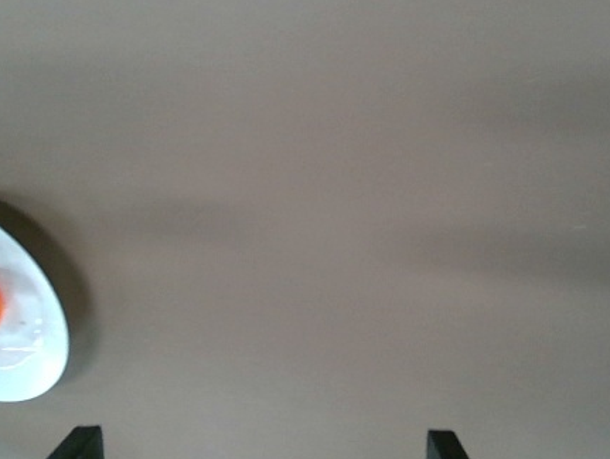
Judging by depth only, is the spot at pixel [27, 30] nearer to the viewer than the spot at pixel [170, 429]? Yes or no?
Yes.
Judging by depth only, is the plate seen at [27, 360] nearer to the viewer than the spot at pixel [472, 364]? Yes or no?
No.
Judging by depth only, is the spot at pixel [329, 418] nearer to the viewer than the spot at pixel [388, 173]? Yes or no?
No.
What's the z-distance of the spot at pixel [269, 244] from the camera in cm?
About 42.8 centimeters.
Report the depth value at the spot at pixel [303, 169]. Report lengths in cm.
About 39.6 centimeters.
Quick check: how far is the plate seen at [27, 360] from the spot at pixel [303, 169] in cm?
About 34.1 centimeters.
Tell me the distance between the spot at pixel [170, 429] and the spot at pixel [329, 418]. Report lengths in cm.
About 16.9 centimeters.
